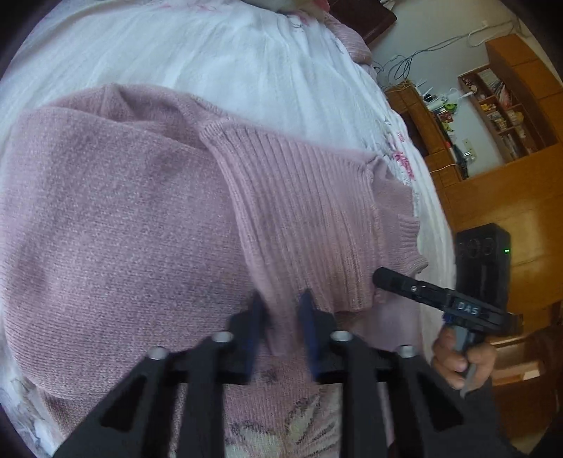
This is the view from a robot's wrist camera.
- Does the pink knit sweater near column 116, row 218 sit beyond the 0.2 m mark from the camera? (Y/N)
- N
- Does point column 212, row 189 sit beyond the 0.06 m mark from the camera? (Y/N)
- Y
- Does point column 175, row 328 sit beyond the 0.2 m mark from the camera? (Y/N)
- N
- Does point column 147, row 82 sit beyond the 0.08 m mark from the camera? (Y/N)
- Y
- Does point column 386, row 326 sit beyond the 0.1 m mark from the camera? (Y/N)
- Y
